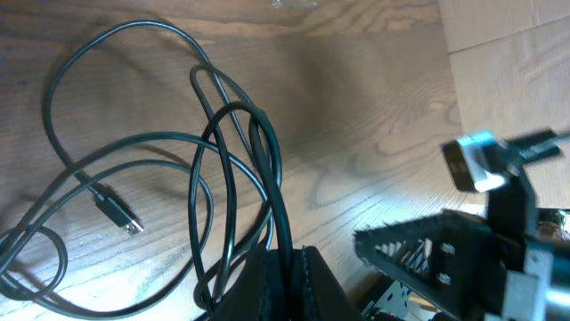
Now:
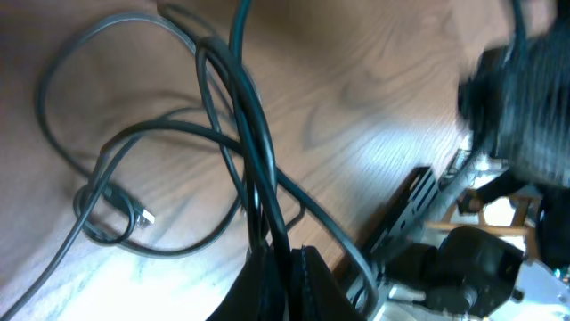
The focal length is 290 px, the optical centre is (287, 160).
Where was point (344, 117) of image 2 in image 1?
[349, 183]
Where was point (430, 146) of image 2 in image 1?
hidden
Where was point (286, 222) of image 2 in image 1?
hidden
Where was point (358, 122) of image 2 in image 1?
[361, 190]
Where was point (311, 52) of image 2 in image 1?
[329, 121]
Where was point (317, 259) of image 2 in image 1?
on the gripper
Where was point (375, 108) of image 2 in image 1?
[378, 179]
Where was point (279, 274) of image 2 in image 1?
on the gripper
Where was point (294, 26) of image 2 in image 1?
[318, 97]
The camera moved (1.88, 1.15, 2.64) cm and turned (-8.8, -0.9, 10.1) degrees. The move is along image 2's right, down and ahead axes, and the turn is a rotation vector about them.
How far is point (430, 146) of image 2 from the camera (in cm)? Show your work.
Same point in image 1: hidden, so can't triangulate
Depth: about 56.7 cm
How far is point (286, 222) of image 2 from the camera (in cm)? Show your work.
Same point in image 1: hidden, so can't triangulate
Depth: about 33.3 cm
